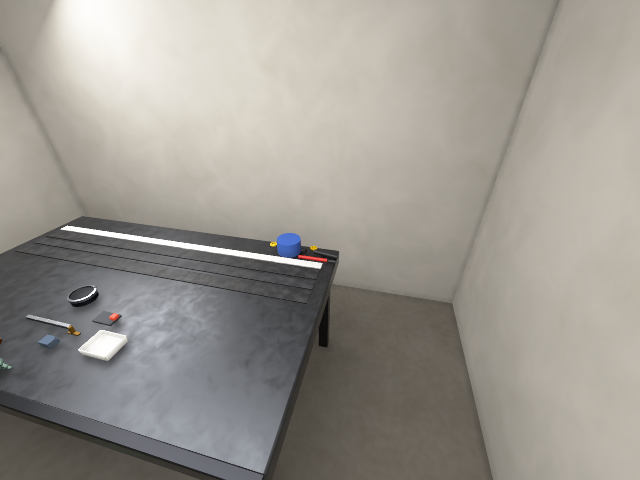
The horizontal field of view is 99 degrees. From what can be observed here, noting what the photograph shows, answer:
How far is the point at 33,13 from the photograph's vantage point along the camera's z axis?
201.3 cm

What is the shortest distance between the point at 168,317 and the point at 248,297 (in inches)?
14.00

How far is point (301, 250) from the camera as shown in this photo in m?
1.65

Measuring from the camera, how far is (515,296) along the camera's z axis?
1415 mm

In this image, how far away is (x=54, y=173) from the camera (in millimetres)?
2688

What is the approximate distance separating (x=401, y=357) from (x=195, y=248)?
5.307 feet

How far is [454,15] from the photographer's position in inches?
58.26

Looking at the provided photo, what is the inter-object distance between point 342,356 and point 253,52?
2.19 meters

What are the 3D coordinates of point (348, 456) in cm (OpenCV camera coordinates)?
(15.5, 117.9, 148.7)

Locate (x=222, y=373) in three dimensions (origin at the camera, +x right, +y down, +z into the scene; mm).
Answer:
(-358, 491, 1003)

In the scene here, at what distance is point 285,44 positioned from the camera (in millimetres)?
1736

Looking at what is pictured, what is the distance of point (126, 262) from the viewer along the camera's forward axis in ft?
5.14

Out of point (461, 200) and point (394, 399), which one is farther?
point (461, 200)

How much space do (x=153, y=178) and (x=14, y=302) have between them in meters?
1.51

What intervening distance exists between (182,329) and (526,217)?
1746mm

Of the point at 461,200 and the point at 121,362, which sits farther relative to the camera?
the point at 461,200

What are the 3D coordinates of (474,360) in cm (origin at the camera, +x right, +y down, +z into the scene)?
(103.1, 80.4, 182.2)

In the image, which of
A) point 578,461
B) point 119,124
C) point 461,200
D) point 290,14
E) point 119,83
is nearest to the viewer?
point 578,461

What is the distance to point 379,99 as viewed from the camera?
1.77 m

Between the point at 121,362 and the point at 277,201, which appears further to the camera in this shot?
the point at 277,201

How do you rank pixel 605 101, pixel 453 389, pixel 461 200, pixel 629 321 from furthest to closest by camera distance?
pixel 461 200
pixel 453 389
pixel 605 101
pixel 629 321

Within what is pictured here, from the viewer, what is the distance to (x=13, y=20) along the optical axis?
6.813 ft

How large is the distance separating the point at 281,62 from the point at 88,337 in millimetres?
1847
